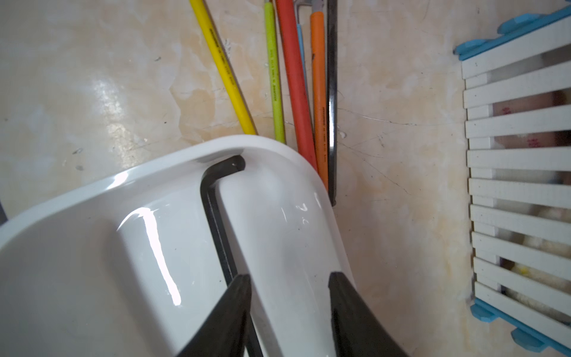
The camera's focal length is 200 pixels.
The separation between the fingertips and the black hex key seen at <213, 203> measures 3 inches.
